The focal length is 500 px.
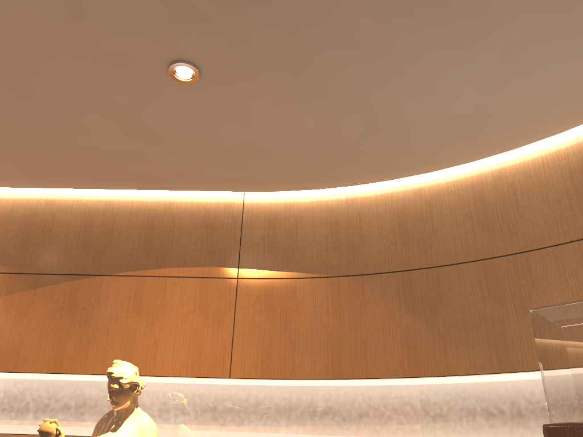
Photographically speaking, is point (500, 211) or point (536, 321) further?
point (500, 211)

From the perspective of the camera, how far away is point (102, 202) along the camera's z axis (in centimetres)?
422

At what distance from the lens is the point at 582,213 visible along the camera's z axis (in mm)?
3128

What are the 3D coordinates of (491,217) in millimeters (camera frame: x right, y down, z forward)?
(1388, -10, 3501)

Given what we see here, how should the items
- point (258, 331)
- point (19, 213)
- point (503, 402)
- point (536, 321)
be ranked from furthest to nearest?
point (19, 213)
point (258, 331)
point (503, 402)
point (536, 321)

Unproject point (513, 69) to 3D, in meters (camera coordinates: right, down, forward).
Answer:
(1.23, -0.83, 2.79)

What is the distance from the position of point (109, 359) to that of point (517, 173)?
3.18 m

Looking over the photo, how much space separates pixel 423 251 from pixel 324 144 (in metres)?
1.05

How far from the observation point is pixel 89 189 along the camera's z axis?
4.27 meters

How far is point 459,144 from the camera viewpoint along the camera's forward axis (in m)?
3.45

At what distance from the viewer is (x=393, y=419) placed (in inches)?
129

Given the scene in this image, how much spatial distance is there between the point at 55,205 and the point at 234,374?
207 centimetres

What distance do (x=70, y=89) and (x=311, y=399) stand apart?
253 cm

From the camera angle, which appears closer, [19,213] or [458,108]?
[458,108]

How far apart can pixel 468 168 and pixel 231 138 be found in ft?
5.76

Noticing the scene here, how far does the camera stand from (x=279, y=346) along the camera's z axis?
3.65 m

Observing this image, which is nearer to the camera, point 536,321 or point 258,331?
point 536,321

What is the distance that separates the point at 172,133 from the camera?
3.43 metres

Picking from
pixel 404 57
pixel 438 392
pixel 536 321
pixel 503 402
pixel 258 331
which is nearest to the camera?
pixel 536 321

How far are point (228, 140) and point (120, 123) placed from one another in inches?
28.2

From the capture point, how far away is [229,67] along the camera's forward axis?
284cm

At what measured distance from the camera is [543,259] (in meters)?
3.19

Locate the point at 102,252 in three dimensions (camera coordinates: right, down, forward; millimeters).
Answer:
(-1506, 269, 4016)
